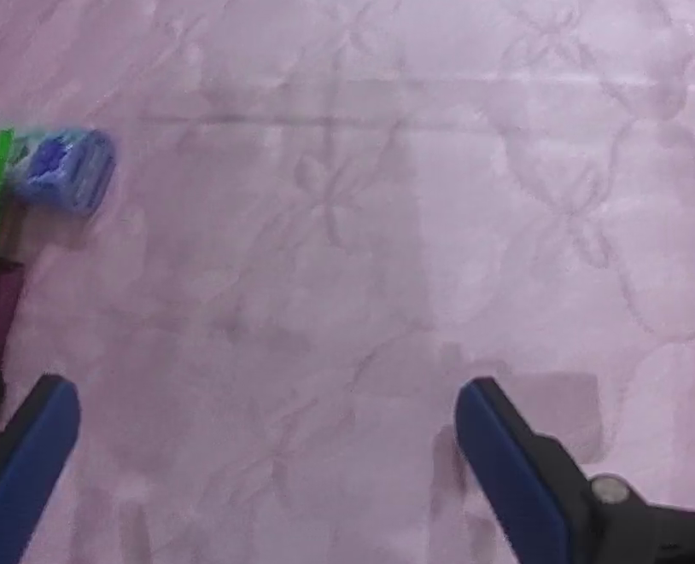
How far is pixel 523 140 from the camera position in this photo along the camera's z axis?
149 millimetres

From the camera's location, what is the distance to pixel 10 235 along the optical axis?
16.2 centimetres

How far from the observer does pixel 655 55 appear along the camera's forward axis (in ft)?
0.504

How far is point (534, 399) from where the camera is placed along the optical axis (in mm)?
125

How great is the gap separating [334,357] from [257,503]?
43 mm

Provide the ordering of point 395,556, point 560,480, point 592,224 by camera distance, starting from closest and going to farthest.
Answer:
1. point 560,480
2. point 395,556
3. point 592,224

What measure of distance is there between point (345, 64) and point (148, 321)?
0.106 m

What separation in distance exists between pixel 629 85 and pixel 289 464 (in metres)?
0.159

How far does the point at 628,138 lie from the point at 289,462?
139mm

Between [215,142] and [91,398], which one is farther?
[215,142]

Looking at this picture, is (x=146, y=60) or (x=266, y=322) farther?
(x=146, y=60)

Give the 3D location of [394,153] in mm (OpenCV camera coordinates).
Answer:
(15, -38, 153)

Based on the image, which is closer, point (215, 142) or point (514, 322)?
point (514, 322)

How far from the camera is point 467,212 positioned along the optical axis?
144 mm

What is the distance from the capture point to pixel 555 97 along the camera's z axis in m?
0.153

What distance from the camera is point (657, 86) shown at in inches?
5.89

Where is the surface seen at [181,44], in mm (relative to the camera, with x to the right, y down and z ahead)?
(-63, -93, 182)

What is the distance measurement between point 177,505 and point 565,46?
0.190m

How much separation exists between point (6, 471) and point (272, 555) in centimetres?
7.2

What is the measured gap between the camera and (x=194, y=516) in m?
0.125

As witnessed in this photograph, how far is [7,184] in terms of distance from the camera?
14.8cm

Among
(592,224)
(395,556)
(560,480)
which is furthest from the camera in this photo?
(592,224)

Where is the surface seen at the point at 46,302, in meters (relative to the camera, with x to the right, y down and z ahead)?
(-0.098, 0.008, 0.151)
